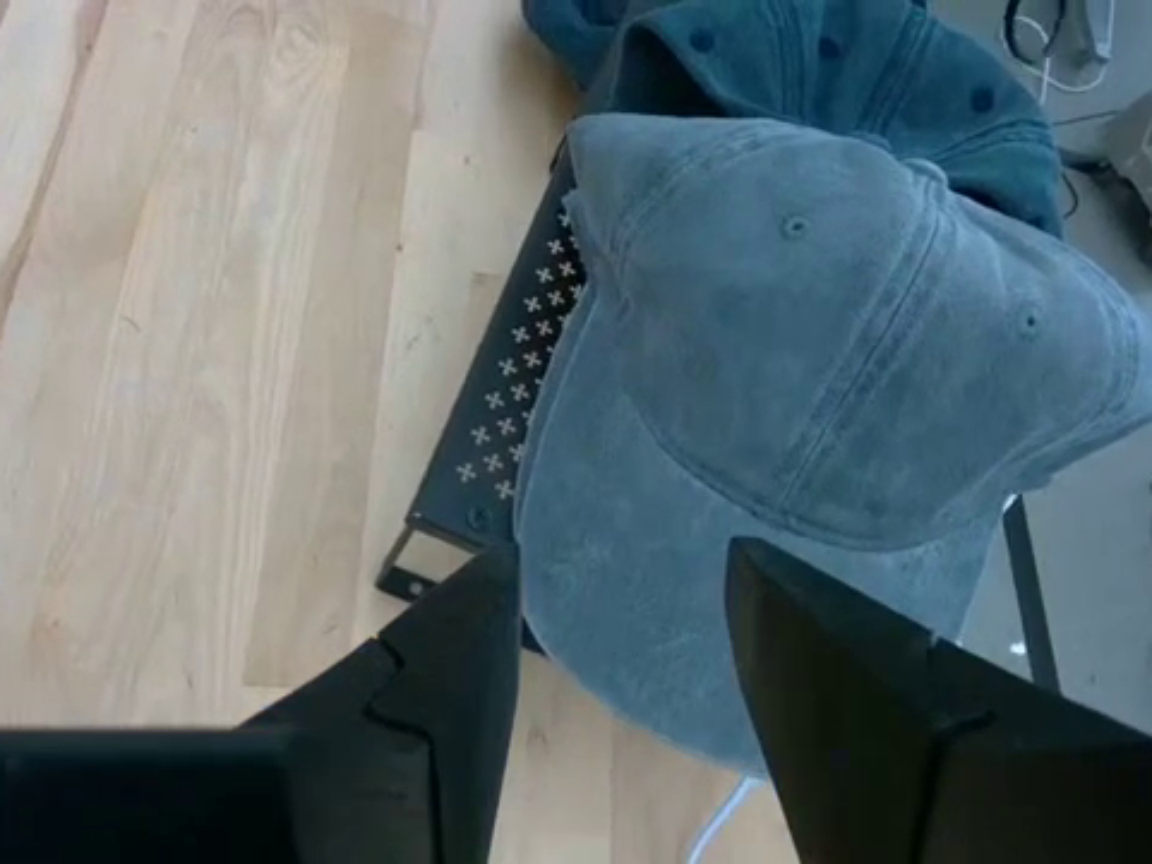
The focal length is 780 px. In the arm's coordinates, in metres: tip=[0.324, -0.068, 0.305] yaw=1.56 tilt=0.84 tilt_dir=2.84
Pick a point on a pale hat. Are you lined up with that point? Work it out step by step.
Pale hat: pixel (831, 361)
Spot straight below the gripper: (371, 730)
Gap right in the image: about 0.092 m
Gap up in the image: about 0.082 m
Image right, in the arm's axes = (cos(yaw), sin(yaw)) = (cos(1.56), sin(1.56)) = (0.011, 1.000)
Image up, in the arm's axes = (-sin(yaw), cos(yaw)) = (-1.000, 0.011)
Move = gap right * image right + gap up * image up = 0.092 * (0.011, 1.000) + 0.082 * (-1.000, 0.011) = (-0.081, 0.093) m
Goal = tip + move = (0.324, -0.068) + (-0.081, 0.093) = (0.243, 0.025) m
Length of the move = sqrt((-0.081)^2 + 0.093^2) = 0.123 m
Lined up (within 0.02 m)? 0.123 >= 0.02, so no
